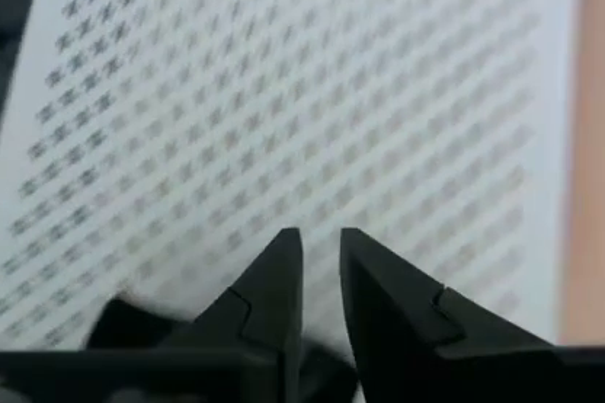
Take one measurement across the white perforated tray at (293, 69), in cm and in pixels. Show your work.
Real size ≈ 23.1 cm
Edge pixels: (0, 131), (567, 131)
Apparent size = 567 − 0 = 567 px
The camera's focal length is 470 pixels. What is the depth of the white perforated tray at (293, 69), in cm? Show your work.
Distance from the camera = focal length × real size ÷ apparent size = 470 × 23.1 ÷ 567 = 19.1 cm
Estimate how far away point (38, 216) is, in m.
0.190
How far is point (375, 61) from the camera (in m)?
0.194
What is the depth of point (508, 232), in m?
0.179
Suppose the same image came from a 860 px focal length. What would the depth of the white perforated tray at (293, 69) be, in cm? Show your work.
Distance from the camera = focal length × real size ÷ apparent size = 860 × 23.1 ÷ 567 = 35.0 cm
